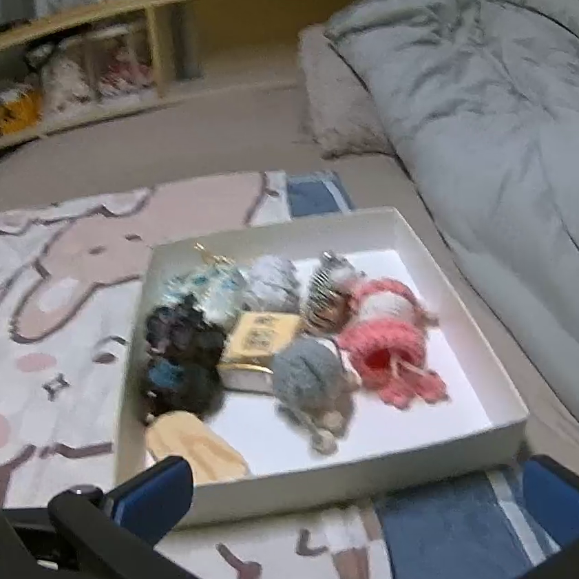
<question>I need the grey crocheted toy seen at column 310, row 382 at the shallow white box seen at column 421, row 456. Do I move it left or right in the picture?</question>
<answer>Right.</answer>
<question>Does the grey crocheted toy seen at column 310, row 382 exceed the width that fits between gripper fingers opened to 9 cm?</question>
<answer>No.</answer>
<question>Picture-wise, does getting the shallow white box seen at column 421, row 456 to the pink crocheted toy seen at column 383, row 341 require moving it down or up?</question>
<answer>Up.</answer>
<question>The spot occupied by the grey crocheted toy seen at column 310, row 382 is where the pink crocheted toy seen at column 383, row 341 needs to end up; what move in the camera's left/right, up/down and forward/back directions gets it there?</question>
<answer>5.1 cm to the left, 2.7 cm down, 2.5 cm back.</answer>
